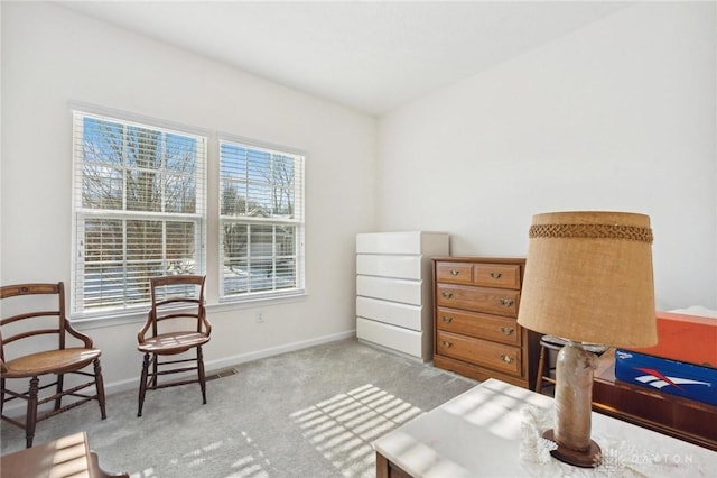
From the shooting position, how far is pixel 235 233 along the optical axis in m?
3.20

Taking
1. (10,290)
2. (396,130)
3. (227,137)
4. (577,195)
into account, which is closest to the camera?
(10,290)

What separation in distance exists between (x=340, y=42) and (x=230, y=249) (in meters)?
2.19

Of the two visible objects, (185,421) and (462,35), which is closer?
(185,421)

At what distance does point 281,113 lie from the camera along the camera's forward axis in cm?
348

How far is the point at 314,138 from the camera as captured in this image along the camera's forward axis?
3.75 metres

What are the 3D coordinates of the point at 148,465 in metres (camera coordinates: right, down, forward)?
(-1.13, 1.21, 1.68)

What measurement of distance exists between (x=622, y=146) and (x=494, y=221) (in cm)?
112

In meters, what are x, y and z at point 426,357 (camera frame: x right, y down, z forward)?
(0.68, 1.18, 3.14)

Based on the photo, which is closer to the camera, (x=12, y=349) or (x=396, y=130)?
(x=12, y=349)

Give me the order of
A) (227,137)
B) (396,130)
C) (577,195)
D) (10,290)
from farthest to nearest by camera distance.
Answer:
1. (396,130)
2. (227,137)
3. (577,195)
4. (10,290)

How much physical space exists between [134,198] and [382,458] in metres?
2.78

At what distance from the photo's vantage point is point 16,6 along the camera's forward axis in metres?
2.17

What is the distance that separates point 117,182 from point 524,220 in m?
3.55

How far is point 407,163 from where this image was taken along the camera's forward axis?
4.00m

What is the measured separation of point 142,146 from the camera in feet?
8.75

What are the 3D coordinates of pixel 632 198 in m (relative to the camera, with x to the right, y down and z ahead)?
(2.05, -0.31, 2.34)

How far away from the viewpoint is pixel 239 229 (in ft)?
10.6

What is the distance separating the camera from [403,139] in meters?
4.05

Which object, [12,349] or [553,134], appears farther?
[553,134]

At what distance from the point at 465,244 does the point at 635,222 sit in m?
2.67

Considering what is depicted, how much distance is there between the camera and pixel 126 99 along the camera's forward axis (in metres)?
2.57

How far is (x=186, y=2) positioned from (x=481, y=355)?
142 inches
